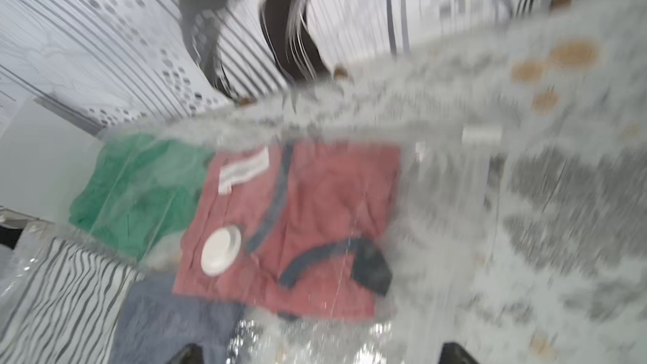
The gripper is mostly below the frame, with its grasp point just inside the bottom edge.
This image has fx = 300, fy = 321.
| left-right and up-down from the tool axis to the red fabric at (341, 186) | Right: 1.9cm, down: 5.3cm |
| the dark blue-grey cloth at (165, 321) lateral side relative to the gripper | Left |
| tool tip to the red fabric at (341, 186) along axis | 22.1cm |
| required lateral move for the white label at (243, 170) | Left |
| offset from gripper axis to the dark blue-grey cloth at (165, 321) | Left: 19.9cm, down: 22.2cm |
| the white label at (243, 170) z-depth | 39.0cm |
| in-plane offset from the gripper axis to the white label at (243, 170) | Left: 10.4cm, down: 6.7cm |
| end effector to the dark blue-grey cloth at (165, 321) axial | 20.6cm |
